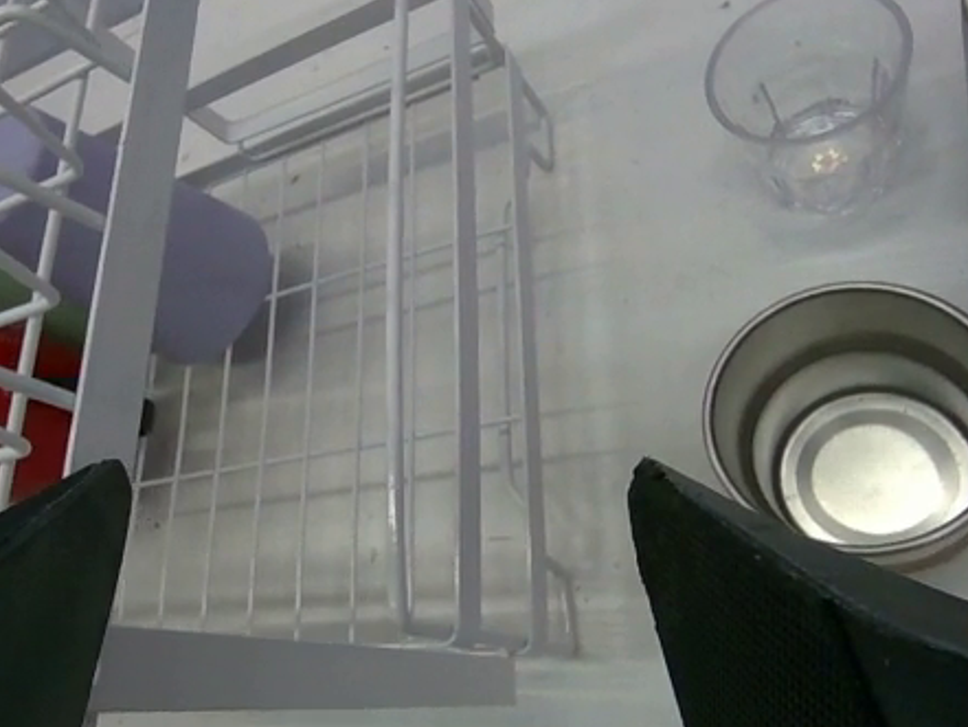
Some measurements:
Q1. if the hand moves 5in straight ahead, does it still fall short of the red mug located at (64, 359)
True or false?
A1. True

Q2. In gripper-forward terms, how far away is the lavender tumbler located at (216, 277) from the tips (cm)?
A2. About 20.5cm

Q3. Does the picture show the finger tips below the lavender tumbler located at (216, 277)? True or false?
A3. True

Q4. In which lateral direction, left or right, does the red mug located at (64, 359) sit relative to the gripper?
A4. Left

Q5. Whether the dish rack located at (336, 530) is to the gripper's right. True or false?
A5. False

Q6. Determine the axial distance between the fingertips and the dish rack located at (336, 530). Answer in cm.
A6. About 11.7cm

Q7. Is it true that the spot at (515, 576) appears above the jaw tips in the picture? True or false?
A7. False

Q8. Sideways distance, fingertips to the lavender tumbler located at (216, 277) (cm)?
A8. Left by 7.6cm

